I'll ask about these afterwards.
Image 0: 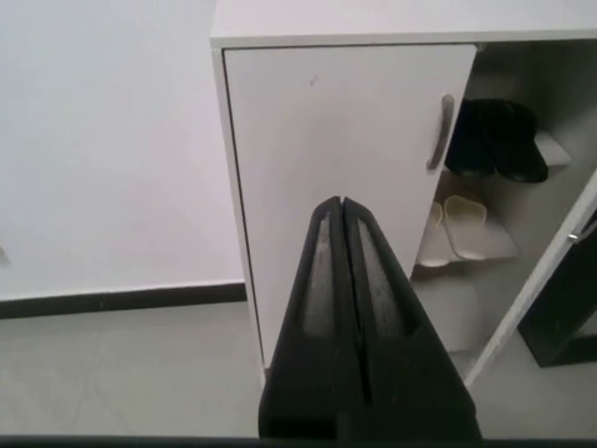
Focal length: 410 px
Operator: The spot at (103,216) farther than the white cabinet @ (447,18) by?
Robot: 49.7 centimeters more distance.
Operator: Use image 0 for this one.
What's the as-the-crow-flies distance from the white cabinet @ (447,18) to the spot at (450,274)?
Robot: Best guess: 77.0 centimeters.
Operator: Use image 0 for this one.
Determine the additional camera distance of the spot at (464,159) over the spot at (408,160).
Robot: By about 11.2 centimeters.
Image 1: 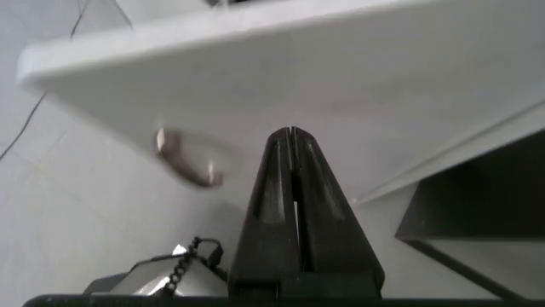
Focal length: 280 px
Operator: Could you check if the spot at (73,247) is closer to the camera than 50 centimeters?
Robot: no
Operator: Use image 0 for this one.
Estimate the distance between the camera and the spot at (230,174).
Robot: About 50.6 centimeters from the camera.
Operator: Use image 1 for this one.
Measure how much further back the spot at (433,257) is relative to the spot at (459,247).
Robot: 19.8 centimeters behind.
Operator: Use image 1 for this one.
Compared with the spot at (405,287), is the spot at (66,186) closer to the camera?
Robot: no
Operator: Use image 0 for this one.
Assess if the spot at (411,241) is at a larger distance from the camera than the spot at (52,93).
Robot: no
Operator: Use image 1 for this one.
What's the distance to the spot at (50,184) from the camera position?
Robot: It's roughly 102.6 centimeters from the lens.
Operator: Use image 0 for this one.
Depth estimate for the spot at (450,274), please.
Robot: That's 107.9 centimeters.
